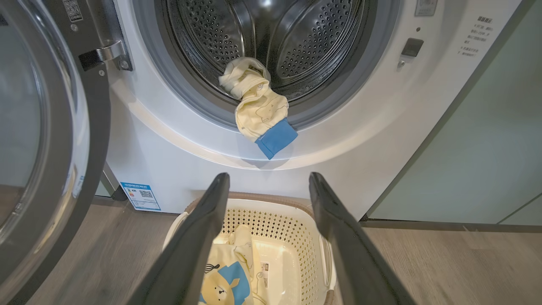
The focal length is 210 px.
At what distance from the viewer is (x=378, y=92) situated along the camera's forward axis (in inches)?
12.75

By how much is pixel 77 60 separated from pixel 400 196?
24.64 inches

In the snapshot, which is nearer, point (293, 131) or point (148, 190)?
point (293, 131)

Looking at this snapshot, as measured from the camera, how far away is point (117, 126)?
14.12 inches

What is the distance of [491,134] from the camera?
1.148 ft

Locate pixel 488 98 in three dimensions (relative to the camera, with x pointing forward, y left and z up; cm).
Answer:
(30.1, -34.1, 8.0)

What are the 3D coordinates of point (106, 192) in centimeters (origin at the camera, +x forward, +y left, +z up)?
(50.8, 41.0, -10.9)

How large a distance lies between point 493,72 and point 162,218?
759 mm

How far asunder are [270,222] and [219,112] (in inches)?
12.25

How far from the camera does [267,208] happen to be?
1.609 ft

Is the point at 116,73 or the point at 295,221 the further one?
the point at 295,221

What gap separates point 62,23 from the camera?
0.197 meters

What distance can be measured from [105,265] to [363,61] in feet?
2.259

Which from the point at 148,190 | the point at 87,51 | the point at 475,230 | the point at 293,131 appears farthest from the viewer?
the point at 475,230

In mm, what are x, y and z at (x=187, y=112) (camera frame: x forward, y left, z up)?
(361, 144, 65)

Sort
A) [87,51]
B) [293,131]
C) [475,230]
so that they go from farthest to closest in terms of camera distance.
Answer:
[475,230], [293,131], [87,51]

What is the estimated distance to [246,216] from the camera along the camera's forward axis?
514mm

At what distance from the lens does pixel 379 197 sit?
0.492 metres

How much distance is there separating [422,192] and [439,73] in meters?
0.300

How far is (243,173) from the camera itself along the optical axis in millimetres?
437

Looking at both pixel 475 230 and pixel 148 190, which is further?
pixel 475 230

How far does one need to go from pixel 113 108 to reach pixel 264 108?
0.824 feet

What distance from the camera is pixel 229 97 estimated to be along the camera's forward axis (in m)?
0.418
